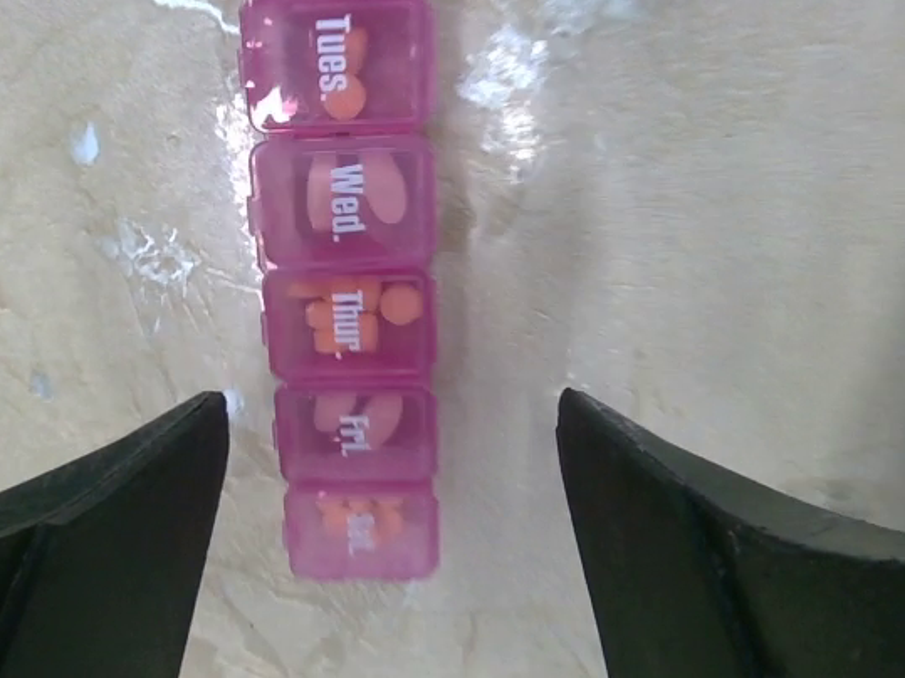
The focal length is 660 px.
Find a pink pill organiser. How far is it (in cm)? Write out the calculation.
Location: (336, 62)
Edge pixels: (240, 62), (434, 62)
Size in the image = 434 - 240 = 194 px
True size ≈ 4.0 cm
Distance = focal length × true size / size in the image = 660 × 4.0 / 194 = 13.6 cm
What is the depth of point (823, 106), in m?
0.154
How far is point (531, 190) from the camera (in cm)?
16.3
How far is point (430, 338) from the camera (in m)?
0.155
